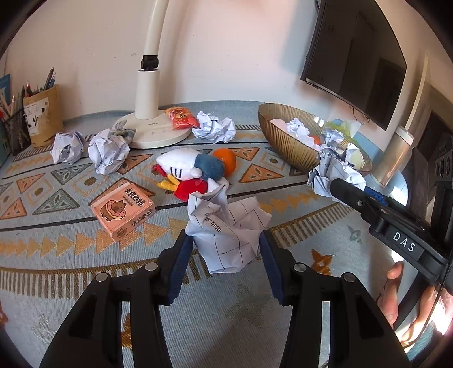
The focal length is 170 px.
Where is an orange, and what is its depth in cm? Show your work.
Pixel: (225, 160)
Edge pixels: (219, 148), (233, 171)
Size in pixels = √((233 - 219)² + (171 - 148)²) = 27 px
True size ≈ 3.7 cm
Depth = focal length · true size / size in pixels = 170 · 3.7 / 27 = 23.3 cm
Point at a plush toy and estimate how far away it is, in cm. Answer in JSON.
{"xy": [187, 170], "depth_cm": 19.4}
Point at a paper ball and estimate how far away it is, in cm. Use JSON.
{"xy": [226, 226], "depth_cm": 10.4}
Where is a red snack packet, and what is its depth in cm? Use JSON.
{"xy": [181, 119], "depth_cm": 27.9}
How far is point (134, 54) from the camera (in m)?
0.254
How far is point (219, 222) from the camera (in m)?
0.102
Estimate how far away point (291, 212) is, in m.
0.221
